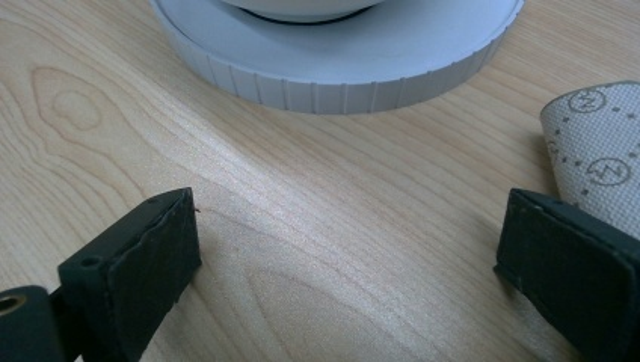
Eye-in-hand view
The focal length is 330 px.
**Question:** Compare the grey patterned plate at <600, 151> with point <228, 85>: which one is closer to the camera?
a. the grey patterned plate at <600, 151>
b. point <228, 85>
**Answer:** a

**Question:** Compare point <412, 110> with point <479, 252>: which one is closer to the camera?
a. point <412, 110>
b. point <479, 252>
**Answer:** b

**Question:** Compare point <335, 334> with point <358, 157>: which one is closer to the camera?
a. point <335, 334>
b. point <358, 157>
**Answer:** a

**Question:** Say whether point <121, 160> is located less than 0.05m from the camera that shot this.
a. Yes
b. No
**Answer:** b

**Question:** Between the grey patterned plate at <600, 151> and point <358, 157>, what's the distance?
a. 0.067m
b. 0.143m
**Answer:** a

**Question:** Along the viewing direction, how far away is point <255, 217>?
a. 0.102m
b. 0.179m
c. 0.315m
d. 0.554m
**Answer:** a

